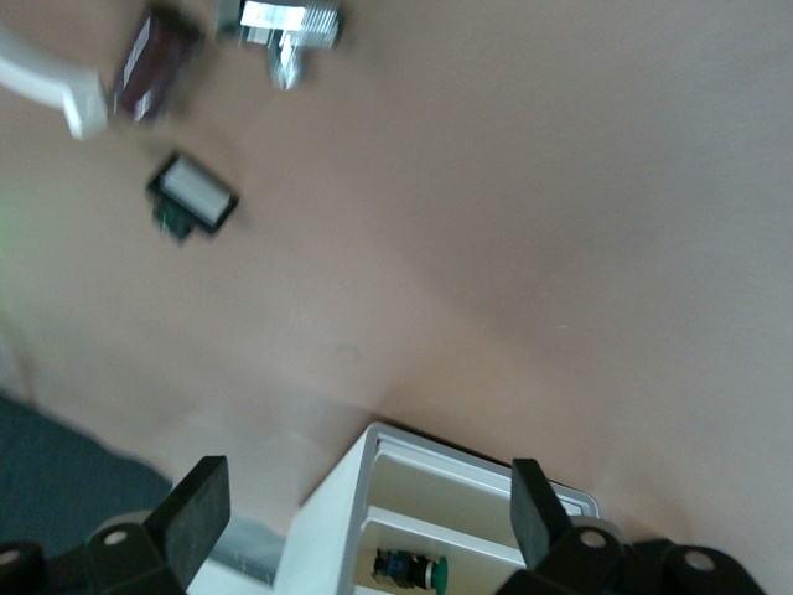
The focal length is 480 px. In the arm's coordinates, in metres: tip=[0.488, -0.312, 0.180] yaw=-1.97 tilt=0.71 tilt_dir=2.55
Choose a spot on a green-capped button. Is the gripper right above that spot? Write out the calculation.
Green-capped button: at (408, 569)
Going straight down, the gripper lands at: (431, 191)
Gap right in the image: about -0.002 m
Gap up in the image: about -0.415 m
Image right, in the arm's axes = (cos(yaw), sin(yaw)) = (cos(-1.97), sin(-1.97)) = (-0.389, -0.921)
Image up, in the arm's axes = (-sin(yaw), cos(yaw)) = (0.921, -0.389)
Move = gap right * image right + gap up * image up = -0.002 * (-0.389, -0.921) + (-0.415) * (0.921, -0.389) = (-0.381, 0.163) m
New position = tip + move = (0.488, -0.312) + (-0.381, 0.163) = (0.107, -0.149) m
Length of the move = sqrt((-0.381)^2 + 0.163^2) = 0.414 m
Lined up (within 0.02 m)? 0.414 >= 0.02, so no
